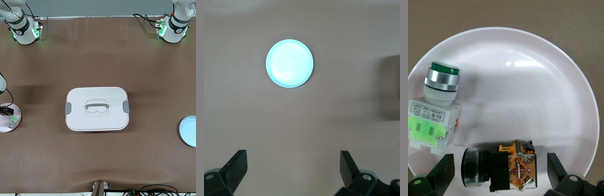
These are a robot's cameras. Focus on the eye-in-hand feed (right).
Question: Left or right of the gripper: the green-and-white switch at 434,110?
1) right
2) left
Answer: 2)

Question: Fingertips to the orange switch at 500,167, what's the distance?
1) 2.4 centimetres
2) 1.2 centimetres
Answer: 1)

